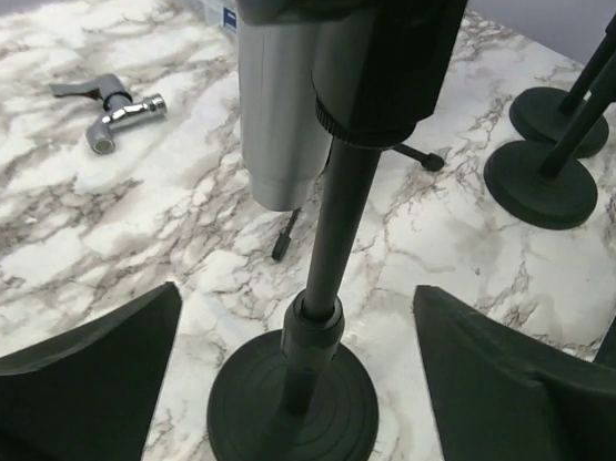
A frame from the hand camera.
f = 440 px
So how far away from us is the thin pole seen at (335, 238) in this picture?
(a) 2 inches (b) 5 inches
b
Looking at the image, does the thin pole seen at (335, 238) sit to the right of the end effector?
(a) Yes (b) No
a
